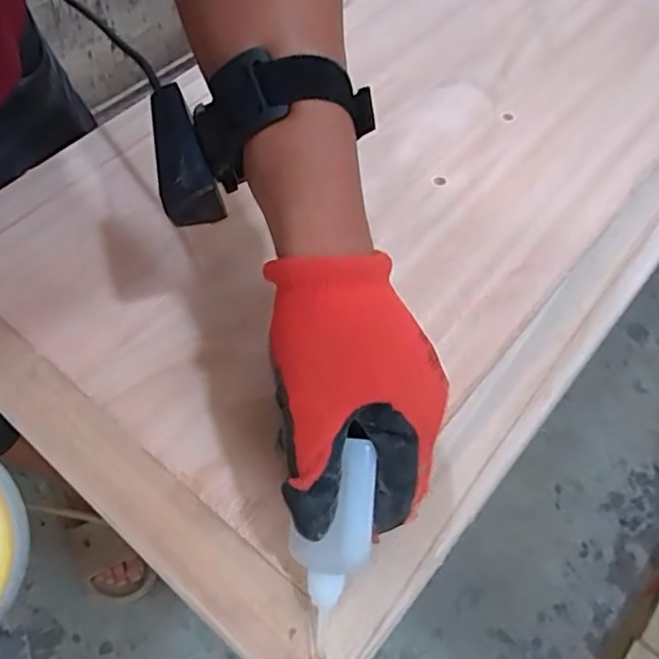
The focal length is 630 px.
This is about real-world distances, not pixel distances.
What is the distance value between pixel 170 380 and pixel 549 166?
0.329 m

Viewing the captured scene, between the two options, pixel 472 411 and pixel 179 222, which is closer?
pixel 179 222

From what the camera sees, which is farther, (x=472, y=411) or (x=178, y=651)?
(x=178, y=651)

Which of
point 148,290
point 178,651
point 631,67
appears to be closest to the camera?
point 148,290

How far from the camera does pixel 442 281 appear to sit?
42.3 centimetres

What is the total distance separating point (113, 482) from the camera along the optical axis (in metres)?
0.336

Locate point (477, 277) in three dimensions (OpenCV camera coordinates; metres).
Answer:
(0.096, -0.034, 0.429)

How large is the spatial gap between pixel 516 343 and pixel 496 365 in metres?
0.022

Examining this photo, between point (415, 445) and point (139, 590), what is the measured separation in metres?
0.866

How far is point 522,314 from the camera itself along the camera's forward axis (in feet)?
1.349

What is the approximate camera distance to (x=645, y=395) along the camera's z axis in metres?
1.281

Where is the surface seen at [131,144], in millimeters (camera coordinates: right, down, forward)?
(-159, -146, 491)

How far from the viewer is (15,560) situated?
1.061 ft

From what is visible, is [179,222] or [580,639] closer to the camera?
[179,222]

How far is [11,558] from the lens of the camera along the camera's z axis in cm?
32.2

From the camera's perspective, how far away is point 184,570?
0.309 meters

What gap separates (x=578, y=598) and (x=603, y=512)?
16.3 cm

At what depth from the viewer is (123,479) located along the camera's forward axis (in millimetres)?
337

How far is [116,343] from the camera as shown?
384 millimetres

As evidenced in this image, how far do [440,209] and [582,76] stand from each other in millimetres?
213

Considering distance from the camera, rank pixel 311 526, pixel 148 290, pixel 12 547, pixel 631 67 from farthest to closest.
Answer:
pixel 631 67
pixel 148 290
pixel 12 547
pixel 311 526

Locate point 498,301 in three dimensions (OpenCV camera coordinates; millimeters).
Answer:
(107, -18, 417)

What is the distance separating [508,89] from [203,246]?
0.969 ft
